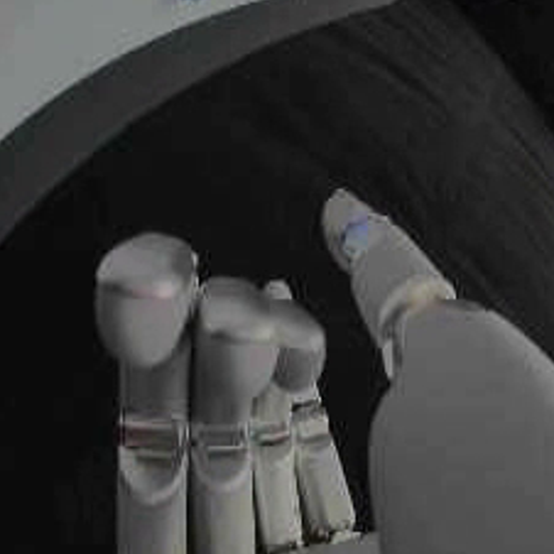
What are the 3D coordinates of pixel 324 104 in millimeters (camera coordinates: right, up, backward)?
(132, 435, -993)

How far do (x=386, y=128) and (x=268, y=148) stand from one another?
440 mm

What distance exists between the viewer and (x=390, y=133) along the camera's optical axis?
1.037m

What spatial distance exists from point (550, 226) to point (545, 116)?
127.4cm

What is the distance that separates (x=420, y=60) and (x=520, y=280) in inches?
37.56

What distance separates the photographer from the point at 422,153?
1052mm

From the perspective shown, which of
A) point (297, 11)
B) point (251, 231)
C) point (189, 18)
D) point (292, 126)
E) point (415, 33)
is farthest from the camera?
point (415, 33)

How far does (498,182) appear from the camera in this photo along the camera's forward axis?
1171 millimetres

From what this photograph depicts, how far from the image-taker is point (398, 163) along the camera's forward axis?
0.987 metres

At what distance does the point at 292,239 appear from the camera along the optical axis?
2.512 ft

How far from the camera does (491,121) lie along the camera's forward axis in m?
1.397

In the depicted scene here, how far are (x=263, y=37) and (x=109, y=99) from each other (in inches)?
8.03

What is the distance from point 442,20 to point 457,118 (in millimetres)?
950

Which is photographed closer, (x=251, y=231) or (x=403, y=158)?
(x=251, y=231)

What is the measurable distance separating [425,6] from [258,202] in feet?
6.017

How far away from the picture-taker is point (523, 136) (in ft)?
4.961

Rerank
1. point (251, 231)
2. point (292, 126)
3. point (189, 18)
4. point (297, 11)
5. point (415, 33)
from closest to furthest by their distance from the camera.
1. point (189, 18)
2. point (297, 11)
3. point (251, 231)
4. point (292, 126)
5. point (415, 33)

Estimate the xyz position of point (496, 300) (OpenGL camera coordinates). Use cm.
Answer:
(68.0, -3.9, -88.1)

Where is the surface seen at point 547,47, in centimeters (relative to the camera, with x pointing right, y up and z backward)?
(189.9, 152.5, -176.2)

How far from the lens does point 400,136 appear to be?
41.45 inches

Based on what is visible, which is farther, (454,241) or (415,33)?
(415,33)

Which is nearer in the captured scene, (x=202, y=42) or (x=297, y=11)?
(x=202, y=42)

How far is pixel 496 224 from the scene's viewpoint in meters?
1.046
